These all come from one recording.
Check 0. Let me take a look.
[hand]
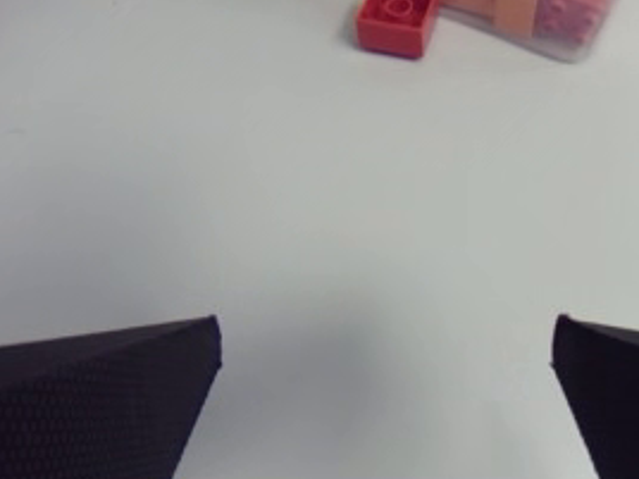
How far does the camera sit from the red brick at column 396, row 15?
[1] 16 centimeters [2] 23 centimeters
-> [2]
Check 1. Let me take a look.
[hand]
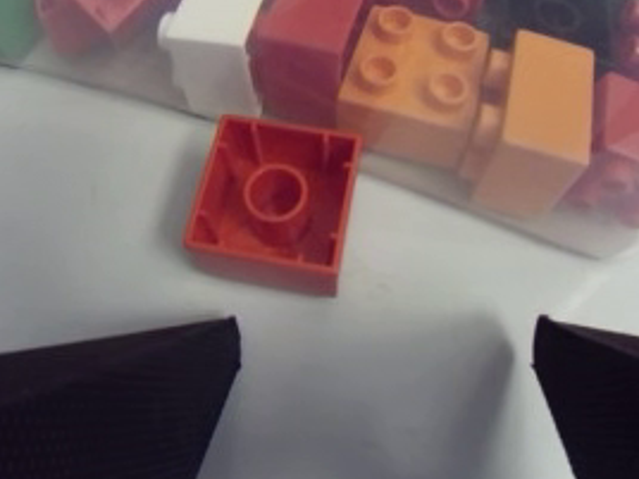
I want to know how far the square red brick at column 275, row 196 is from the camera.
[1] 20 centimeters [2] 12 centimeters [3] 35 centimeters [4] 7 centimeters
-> [2]
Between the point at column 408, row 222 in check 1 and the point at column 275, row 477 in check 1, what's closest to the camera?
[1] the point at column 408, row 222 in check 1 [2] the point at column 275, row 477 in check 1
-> [2]
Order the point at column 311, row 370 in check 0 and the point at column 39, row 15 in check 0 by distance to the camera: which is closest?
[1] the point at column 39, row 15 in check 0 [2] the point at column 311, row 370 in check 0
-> [2]
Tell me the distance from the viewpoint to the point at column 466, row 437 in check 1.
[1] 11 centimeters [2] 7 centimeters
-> [1]
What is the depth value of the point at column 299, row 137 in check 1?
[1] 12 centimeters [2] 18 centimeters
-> [1]
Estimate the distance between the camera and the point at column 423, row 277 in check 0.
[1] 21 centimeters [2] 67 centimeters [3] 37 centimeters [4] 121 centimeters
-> [1]
